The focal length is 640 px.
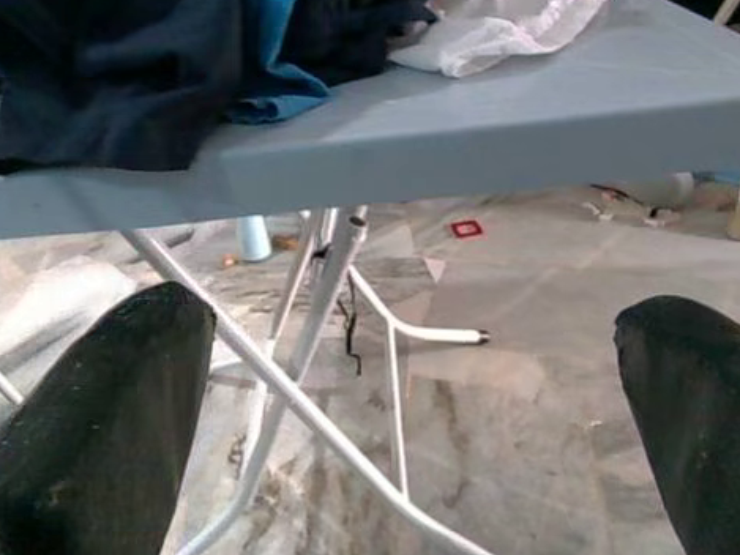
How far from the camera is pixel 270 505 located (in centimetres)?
102.1

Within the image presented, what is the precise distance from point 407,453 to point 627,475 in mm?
354

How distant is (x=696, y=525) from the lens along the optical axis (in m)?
0.078

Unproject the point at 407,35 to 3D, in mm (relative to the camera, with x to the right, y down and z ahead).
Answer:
(24, -157, 419)

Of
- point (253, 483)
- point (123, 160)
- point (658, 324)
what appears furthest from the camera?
point (253, 483)

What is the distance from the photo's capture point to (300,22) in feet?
1.240

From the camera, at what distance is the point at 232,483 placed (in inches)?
41.84

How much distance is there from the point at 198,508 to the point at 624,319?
104.6 centimetres

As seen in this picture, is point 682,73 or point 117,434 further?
point 682,73

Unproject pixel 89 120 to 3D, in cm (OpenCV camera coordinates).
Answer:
(-14.0, -7.8, 31.9)

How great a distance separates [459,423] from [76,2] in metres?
0.951

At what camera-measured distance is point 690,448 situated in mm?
80

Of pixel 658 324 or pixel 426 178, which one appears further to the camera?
pixel 426 178

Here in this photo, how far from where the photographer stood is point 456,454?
107.3cm

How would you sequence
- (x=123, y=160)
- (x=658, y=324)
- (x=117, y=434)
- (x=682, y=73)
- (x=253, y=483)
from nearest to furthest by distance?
(x=117, y=434) < (x=658, y=324) < (x=123, y=160) < (x=682, y=73) < (x=253, y=483)

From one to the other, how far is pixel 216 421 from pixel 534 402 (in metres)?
0.586

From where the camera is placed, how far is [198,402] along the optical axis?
99 millimetres

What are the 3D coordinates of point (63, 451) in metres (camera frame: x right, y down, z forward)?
(-0.029, 0.016, 0.059)

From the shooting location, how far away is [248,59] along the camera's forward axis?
359mm

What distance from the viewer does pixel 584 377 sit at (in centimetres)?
119.7

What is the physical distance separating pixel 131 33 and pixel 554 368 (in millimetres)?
1058

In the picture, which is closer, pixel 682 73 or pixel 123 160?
pixel 123 160

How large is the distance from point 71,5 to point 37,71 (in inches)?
1.66
